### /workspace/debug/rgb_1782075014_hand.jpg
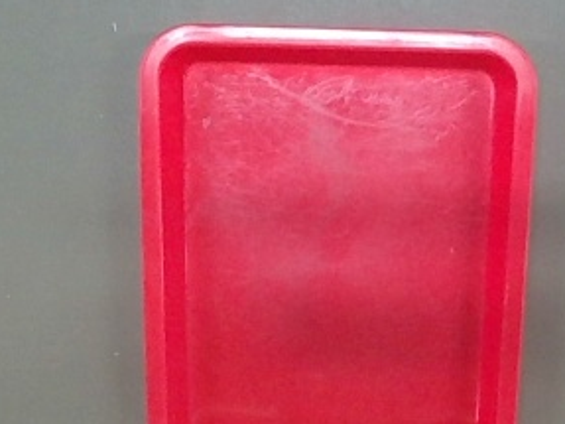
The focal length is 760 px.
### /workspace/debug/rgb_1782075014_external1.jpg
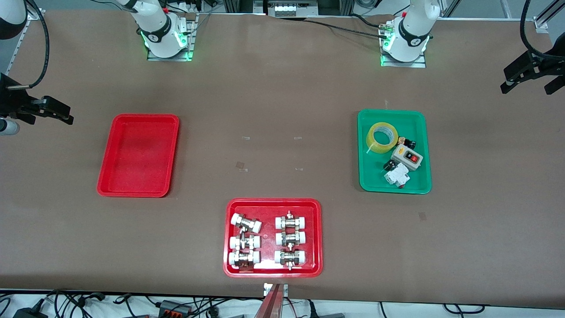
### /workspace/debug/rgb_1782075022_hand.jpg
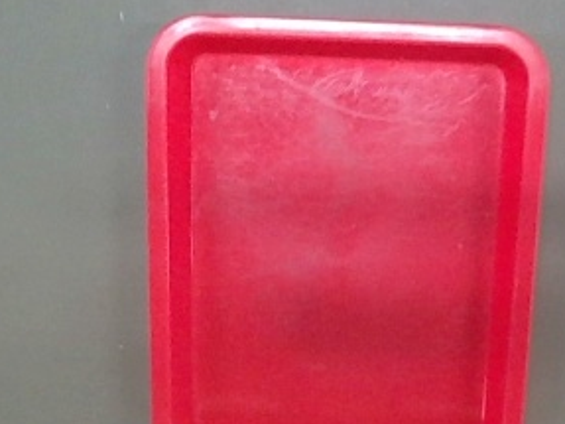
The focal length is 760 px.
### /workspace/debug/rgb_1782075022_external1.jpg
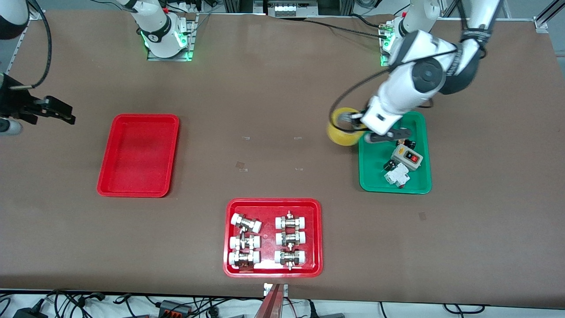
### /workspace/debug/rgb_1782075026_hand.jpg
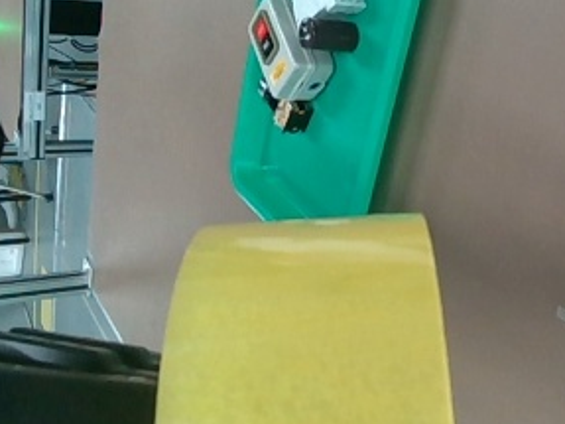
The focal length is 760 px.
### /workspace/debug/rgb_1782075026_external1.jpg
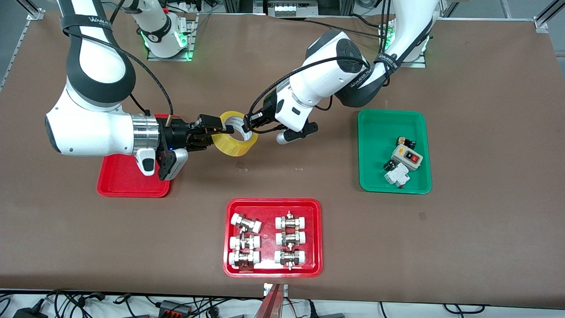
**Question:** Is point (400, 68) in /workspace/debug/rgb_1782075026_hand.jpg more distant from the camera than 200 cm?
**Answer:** no

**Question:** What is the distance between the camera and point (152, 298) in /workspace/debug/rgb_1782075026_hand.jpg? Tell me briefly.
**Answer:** Around 132.2 cm.

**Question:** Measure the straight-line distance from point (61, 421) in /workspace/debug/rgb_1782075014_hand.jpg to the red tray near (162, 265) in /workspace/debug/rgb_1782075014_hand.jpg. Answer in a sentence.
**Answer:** My estimate is 16.2 cm.

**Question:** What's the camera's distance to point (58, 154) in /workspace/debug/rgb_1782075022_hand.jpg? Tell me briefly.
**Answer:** Approximately 56.3 cm.

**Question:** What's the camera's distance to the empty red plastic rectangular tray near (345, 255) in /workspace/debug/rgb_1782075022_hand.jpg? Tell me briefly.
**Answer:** 55.0 cm, roughly.

